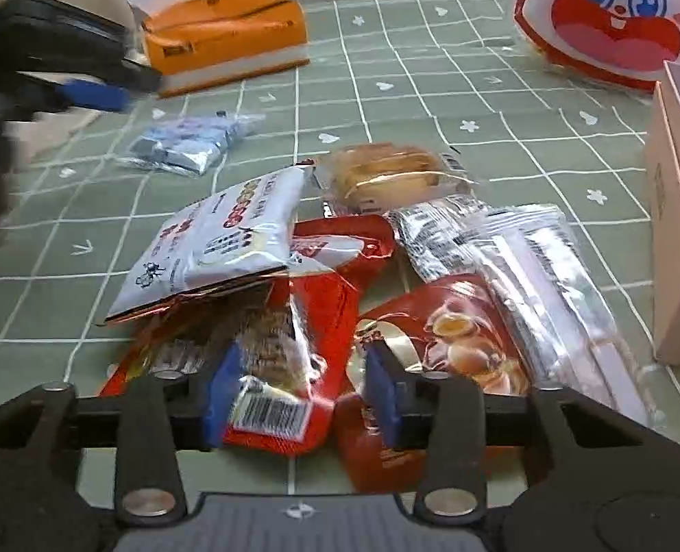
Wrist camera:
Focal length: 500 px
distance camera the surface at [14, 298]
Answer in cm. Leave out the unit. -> 23.7
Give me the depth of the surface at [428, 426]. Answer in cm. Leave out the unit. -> 8.9
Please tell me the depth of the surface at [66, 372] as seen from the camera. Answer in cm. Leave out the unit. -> 19.9
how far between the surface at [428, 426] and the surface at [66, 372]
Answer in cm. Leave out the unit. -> 17.4
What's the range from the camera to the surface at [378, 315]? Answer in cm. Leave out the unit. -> 20.2
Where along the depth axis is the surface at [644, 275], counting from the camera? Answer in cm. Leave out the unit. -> 22.5
